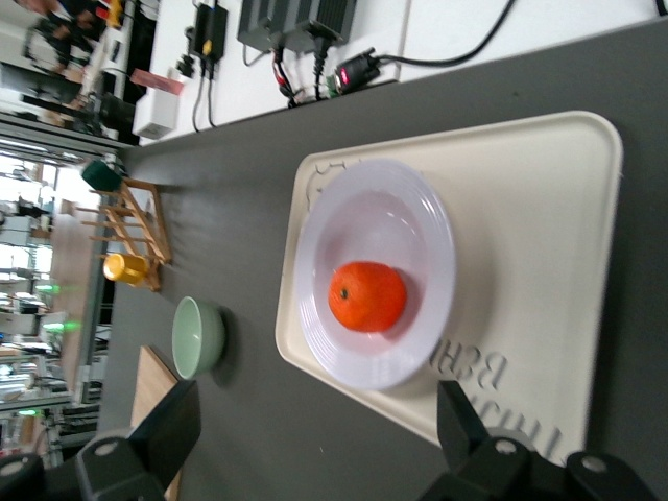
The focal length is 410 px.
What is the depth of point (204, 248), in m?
0.808
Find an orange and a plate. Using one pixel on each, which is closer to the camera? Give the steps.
Orange: pixel (367, 291), depth ≈ 35.9 cm
Plate: pixel (379, 213), depth ≈ 42.9 cm
Compare the depths: 35.9 < 42.9
Closer to the camera: orange
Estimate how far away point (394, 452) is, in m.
0.385
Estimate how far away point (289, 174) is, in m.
0.583
